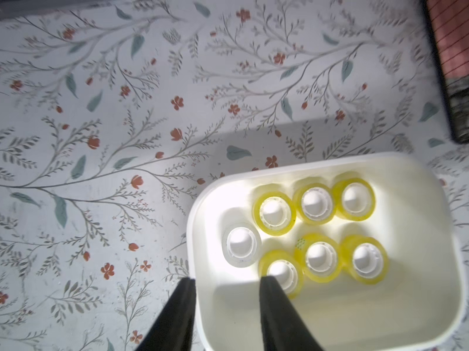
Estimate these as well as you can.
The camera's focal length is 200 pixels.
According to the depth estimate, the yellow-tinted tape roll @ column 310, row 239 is 0.23 m from the camera.
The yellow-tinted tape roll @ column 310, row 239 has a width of 0.05 m.
